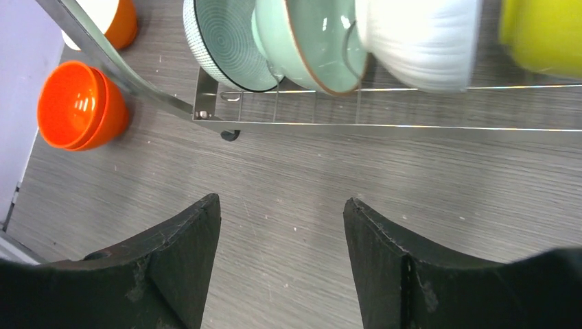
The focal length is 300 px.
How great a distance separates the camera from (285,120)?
0.321 meters

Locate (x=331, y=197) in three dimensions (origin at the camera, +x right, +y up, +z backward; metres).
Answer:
(0.042, -0.028, -0.288)

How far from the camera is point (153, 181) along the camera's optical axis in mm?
384

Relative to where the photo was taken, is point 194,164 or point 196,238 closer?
point 196,238

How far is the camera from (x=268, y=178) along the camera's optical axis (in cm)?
31.8

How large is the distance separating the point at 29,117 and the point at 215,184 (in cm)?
46.1

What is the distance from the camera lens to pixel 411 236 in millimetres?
94

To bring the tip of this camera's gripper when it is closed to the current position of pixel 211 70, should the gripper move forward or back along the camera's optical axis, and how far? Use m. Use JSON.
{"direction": "forward", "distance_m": 0.084}

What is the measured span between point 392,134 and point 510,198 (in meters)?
0.105

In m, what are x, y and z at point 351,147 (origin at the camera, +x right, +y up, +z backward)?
(0.062, 0.020, -0.288)

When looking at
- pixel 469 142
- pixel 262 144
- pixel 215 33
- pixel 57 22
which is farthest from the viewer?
pixel 262 144

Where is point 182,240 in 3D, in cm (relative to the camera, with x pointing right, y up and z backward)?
(-3.3, -2.3, -9.4)

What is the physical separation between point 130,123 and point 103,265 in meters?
0.409

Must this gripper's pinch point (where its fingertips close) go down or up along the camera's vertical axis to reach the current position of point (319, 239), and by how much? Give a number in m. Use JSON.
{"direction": "down", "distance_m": 0.051}

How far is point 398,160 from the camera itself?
0.269 m

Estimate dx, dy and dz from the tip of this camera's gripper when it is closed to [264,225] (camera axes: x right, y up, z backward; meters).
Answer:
(-0.021, -0.042, -0.163)

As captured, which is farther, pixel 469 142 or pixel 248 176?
pixel 248 176

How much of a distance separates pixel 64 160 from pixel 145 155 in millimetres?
178

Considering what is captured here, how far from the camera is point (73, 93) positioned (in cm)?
39.4

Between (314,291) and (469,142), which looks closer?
(469,142)

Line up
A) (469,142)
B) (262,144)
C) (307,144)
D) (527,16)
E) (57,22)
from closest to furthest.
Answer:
(527,16) → (57,22) → (469,142) → (307,144) → (262,144)

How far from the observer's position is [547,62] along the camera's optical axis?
151mm

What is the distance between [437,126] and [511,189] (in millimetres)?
75

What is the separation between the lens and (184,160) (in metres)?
0.369

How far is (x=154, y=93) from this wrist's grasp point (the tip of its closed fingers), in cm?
15.2

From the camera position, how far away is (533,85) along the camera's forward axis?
0.236 meters

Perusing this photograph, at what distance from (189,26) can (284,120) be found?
13.6 centimetres
